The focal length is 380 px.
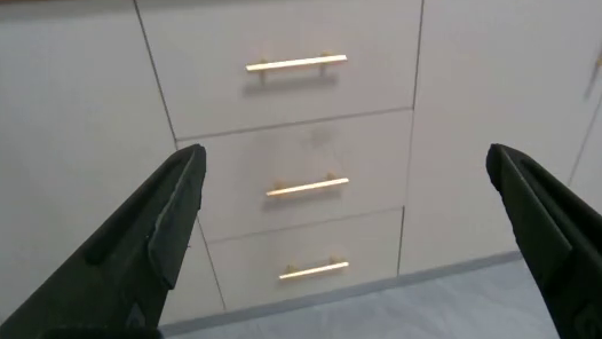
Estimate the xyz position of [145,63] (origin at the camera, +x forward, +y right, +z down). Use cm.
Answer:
(54.2, -21.9, -15.1)

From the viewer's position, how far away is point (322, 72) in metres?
0.60

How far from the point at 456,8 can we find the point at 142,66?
486mm

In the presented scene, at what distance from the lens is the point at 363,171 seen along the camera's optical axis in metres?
0.72

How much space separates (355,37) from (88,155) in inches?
17.91

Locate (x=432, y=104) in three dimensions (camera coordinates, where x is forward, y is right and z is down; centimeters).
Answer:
(67.3, 24.1, -11.9)

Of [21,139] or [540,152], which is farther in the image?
[540,152]

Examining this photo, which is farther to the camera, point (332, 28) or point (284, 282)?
point (284, 282)

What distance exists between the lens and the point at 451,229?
34.60 inches

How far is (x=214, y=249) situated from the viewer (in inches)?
29.83

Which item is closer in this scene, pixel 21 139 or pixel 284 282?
pixel 21 139

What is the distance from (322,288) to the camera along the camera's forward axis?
2.961ft

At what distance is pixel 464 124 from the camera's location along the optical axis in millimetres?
714

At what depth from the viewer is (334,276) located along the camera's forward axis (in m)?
0.89

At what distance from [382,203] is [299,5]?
432mm

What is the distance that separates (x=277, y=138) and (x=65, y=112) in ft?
1.03

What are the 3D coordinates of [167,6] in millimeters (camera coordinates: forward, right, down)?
(503, -176, -217)

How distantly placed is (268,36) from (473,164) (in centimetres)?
50.8

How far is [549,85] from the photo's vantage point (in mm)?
701

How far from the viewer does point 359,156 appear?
27.68 inches

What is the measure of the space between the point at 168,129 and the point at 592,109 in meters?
0.84
